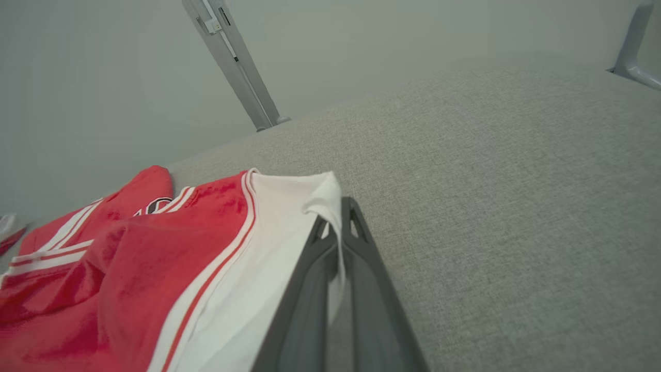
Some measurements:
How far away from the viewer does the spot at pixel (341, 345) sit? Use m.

0.131

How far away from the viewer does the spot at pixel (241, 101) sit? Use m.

0.587

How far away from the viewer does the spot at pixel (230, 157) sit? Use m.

0.309

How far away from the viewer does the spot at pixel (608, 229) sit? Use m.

0.133

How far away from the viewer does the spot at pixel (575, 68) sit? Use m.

0.248

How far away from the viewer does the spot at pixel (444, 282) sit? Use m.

0.139

